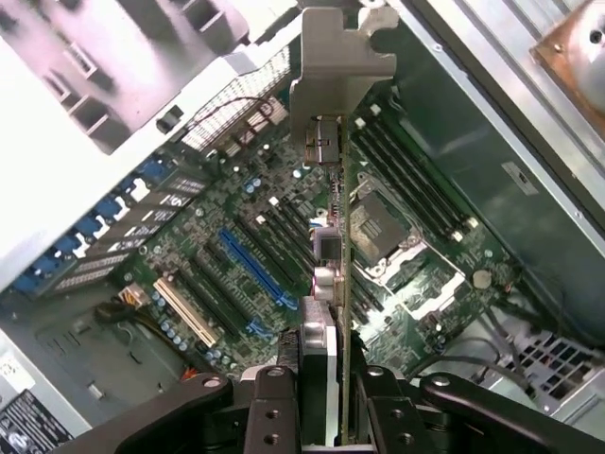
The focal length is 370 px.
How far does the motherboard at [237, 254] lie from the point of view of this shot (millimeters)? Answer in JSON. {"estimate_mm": 372}
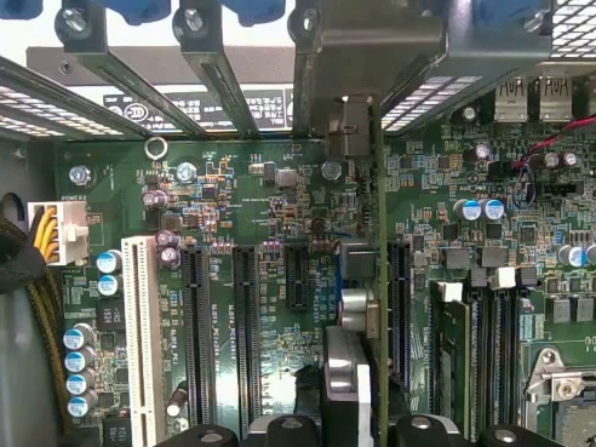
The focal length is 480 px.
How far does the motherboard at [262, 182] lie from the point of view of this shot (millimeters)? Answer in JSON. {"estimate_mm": 194}
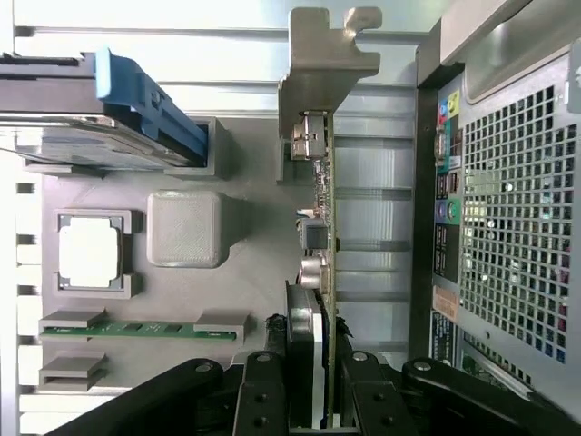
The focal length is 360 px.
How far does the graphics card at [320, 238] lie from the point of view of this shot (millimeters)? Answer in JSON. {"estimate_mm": 137}
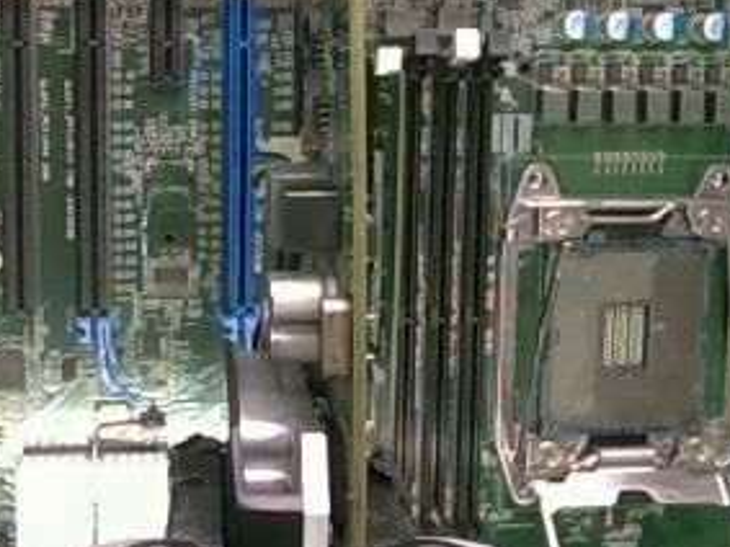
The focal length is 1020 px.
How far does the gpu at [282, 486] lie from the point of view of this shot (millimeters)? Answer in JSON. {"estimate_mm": 123}
